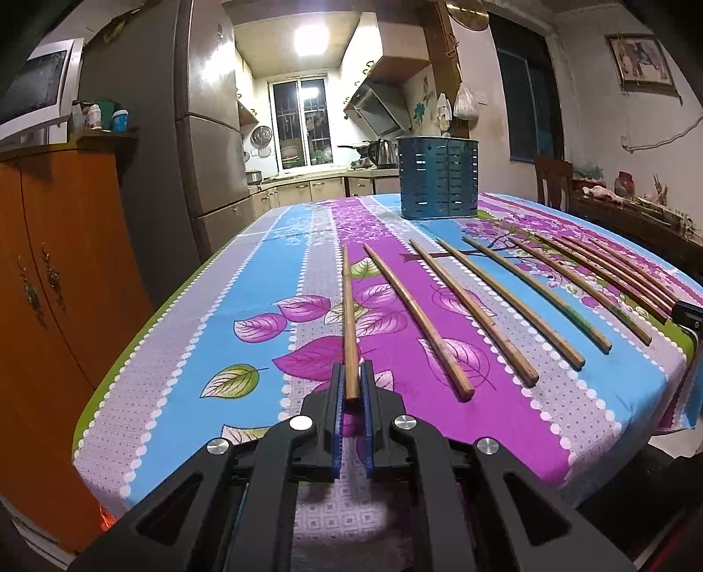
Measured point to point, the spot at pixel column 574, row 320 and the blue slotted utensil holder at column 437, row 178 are 34 cm apart.
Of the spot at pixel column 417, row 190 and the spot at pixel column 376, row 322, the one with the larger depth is the spot at pixel column 417, row 190.
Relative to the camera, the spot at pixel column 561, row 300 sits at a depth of 17 cm.
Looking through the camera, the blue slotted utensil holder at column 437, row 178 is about 40 cm away.
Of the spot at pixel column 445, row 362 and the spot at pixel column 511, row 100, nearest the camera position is the spot at pixel column 445, row 362.
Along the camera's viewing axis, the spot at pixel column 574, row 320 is 15 cm out.
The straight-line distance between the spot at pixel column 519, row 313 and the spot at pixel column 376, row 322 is 11 cm.
